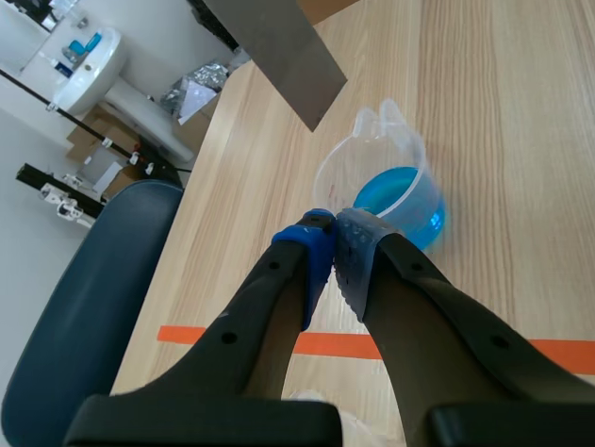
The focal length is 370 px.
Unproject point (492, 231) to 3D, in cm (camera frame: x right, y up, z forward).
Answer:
(15.4, -0.6, 29.1)

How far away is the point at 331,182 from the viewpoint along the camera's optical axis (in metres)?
0.322

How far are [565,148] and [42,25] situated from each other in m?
3.214

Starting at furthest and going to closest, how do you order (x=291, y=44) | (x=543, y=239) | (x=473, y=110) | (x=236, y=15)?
(x=473, y=110) → (x=543, y=239) → (x=291, y=44) → (x=236, y=15)

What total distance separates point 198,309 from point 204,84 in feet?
6.328

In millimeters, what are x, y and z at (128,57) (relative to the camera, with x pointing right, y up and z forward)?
(-966, 947, 2124)

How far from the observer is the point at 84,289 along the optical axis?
1.857 ft

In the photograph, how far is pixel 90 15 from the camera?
197.1cm

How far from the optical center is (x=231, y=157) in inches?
23.33

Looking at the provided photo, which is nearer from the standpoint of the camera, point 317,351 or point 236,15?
point 236,15

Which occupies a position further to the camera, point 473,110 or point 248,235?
point 248,235

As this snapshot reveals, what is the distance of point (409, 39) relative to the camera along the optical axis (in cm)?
47.2

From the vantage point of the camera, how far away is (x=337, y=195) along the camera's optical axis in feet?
1.070

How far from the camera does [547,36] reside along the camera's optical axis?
352 mm

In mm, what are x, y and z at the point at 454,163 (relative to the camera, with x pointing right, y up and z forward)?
(146, 56, 344)

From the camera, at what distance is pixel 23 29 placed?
2286 mm

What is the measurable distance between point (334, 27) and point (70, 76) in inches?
79.75

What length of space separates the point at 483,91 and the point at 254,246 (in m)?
0.299

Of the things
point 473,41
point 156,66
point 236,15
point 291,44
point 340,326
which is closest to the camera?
point 236,15

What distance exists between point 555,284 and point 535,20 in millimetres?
281

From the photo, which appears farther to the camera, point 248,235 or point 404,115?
point 248,235

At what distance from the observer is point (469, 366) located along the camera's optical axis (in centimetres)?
6.6

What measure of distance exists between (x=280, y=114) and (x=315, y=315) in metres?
0.337
